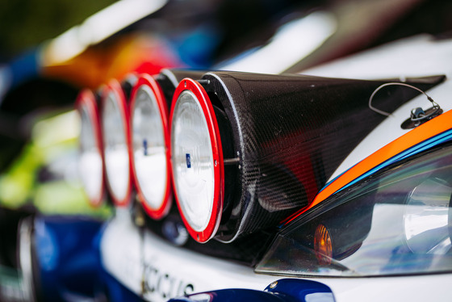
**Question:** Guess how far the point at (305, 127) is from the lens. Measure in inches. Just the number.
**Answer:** 34.2

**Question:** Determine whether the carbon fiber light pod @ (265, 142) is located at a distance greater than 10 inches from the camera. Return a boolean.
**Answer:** true

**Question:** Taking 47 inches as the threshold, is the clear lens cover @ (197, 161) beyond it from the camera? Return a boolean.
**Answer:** false

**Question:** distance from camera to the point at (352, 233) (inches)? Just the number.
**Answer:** 33.0

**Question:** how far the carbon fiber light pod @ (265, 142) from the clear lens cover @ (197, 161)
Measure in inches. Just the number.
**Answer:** 3.8

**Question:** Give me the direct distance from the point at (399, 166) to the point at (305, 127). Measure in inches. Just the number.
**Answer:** 5.0

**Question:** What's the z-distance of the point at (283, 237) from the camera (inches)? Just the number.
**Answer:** 35.0

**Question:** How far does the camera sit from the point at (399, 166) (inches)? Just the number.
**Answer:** 32.5

